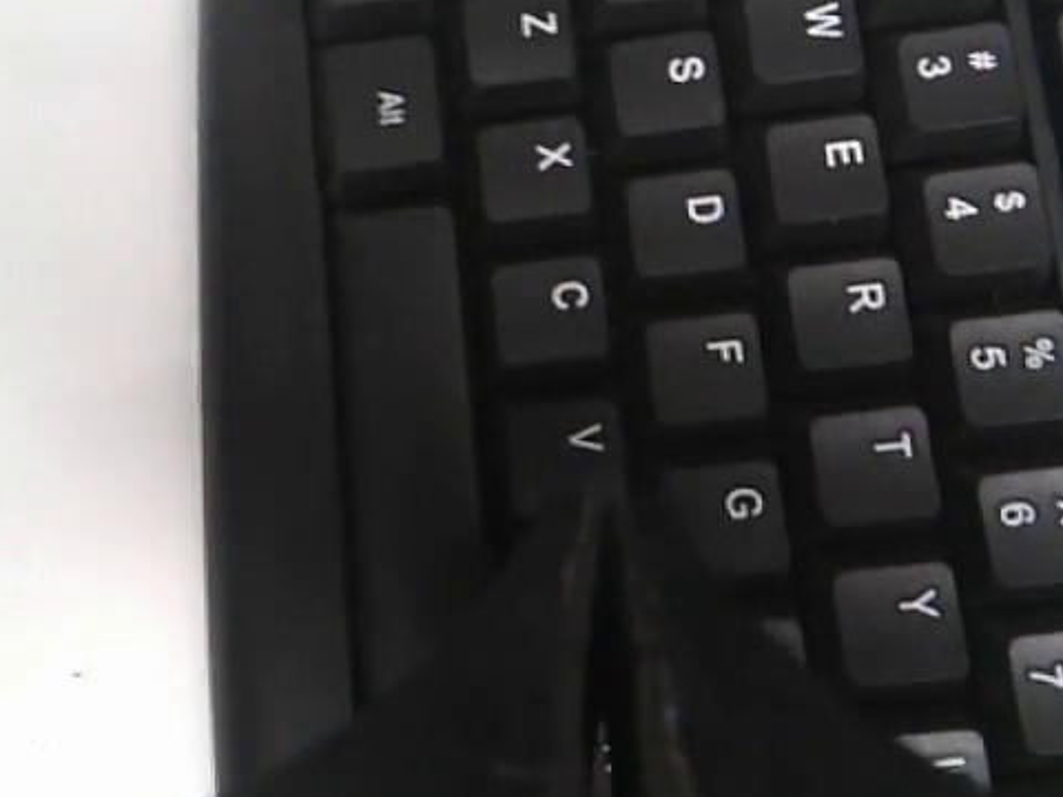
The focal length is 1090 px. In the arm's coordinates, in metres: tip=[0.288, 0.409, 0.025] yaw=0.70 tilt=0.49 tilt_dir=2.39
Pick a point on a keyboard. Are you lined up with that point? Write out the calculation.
Keyboard: pixel (836, 156)
Where the gripper would land: (610, 609)
Error right in the picture: about 0.029 m
Error up in the picture: about 0.059 m
Picture right, in the arm's axes = (cos(yaw), sin(yaw)) = (cos(0.70), sin(0.70)) = (0.765, 0.644)
Picture up, in the arm's axes = (-sin(yaw), cos(yaw)) = (-0.644, 0.765)
Move = error right * picture right + error up * picture up = 0.029 * (0.765, 0.644) + 0.059 * (-0.644, 0.765) = (-0.016, 0.064) m
New position = tip + move = (0.288, 0.409) + (-0.016, 0.064) = (0.272, 0.473) m
Distance to move = sqrt((-0.016)^2 + 0.064^2) = 0.066 m
Lined up (within 0.02 m)? 0.066 >= 0.02, so no
